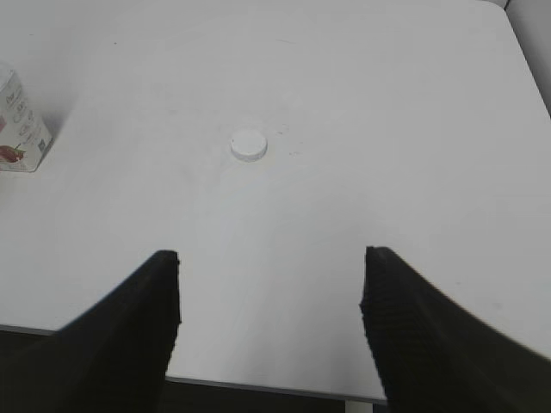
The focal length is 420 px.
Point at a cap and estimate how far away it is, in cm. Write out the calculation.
Position in the image: (248, 144)
Edge pixels: (230, 145), (267, 145)
Span in pixels = 267 - 230 = 37 px
Real span ~ 4.1 cm
Depth = focal length * real span / span in pixels = 420 * 4.1 / 37 = 46.5 cm
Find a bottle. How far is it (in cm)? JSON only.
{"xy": [19, 123], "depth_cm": 39.4}
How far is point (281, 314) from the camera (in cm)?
35.6
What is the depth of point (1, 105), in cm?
37.0
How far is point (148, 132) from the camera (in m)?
0.475
